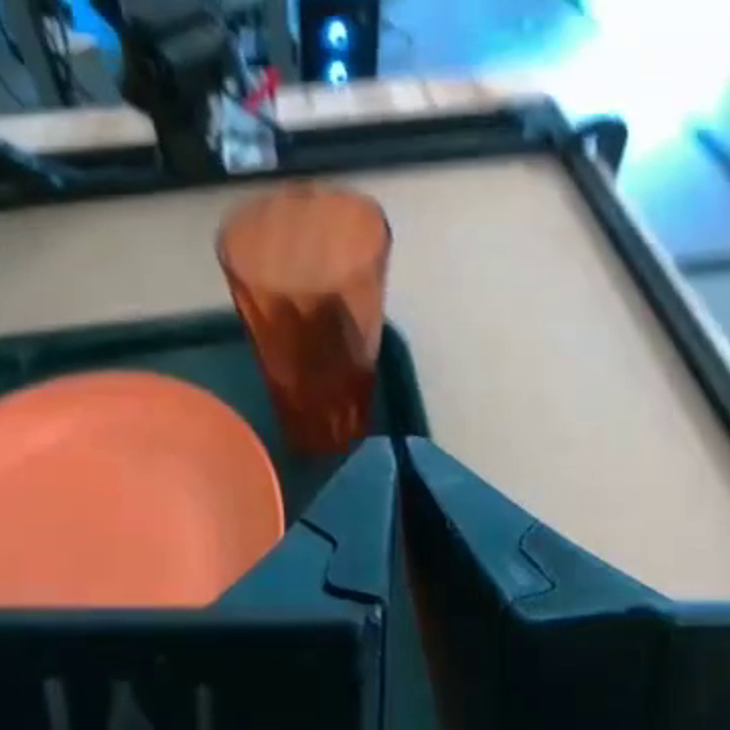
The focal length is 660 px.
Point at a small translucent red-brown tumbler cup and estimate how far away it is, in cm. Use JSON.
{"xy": [305, 236], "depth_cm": 37.2}
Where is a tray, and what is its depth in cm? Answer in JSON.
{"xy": [193, 347], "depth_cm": 52.0}
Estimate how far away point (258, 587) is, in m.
0.06
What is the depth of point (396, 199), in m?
0.65
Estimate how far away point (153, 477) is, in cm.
42.8
